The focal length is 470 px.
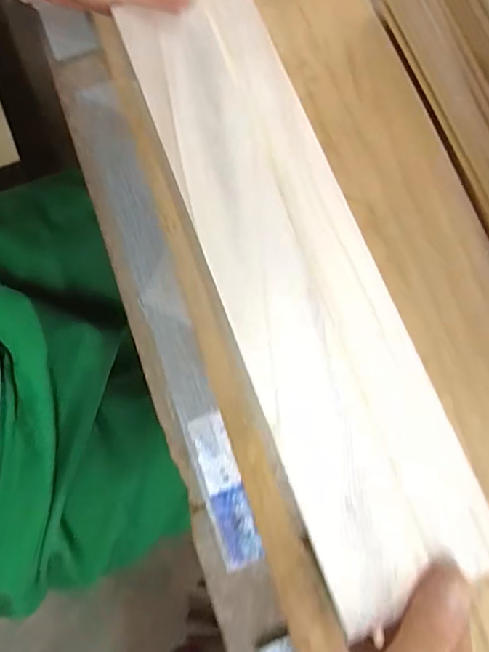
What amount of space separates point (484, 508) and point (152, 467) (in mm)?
258

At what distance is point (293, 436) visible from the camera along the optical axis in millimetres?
291

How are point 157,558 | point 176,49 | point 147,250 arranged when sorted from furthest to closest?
point 157,558 → point 147,250 → point 176,49

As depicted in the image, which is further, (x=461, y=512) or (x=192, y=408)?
(x=192, y=408)

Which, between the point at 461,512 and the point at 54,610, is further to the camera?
the point at 54,610

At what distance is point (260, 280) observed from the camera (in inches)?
11.32

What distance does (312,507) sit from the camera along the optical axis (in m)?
0.290

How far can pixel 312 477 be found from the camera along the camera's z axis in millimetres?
291

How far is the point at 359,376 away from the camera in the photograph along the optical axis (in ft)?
0.967

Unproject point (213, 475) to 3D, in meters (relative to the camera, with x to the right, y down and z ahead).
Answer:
(-0.026, 0.099, 0.392)

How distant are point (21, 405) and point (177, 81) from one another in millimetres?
287

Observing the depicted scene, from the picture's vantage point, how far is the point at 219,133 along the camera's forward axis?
0.284 meters

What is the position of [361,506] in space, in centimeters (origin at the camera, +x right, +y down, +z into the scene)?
(5.9, 8.7, 29.3)

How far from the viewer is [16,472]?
1.324 feet

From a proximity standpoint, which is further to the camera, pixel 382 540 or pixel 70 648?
pixel 70 648

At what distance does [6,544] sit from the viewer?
0.400m

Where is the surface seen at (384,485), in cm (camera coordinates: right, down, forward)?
(7.2, 7.7, 29.5)

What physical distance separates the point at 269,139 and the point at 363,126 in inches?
6.19

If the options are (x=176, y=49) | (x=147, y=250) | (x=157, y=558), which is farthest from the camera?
(x=157, y=558)

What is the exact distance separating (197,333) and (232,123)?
172 mm

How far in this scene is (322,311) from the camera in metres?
0.289

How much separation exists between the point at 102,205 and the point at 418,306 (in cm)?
27.6

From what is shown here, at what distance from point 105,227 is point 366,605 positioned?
0.976 feet
